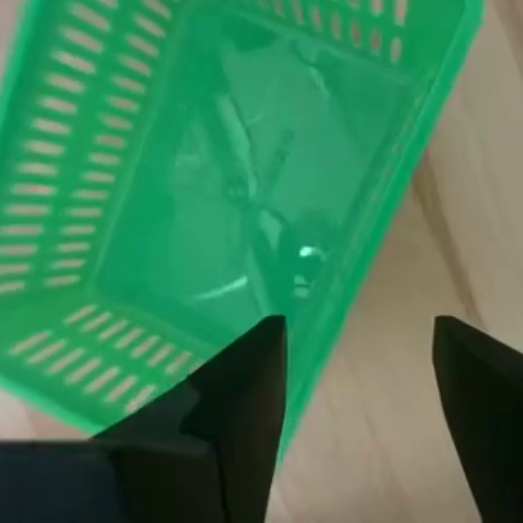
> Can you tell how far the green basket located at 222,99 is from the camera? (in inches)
Roughly 7.2in from the viewpoint.
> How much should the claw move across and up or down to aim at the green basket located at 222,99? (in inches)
It needs 1.9in to the left and 1.8in up.
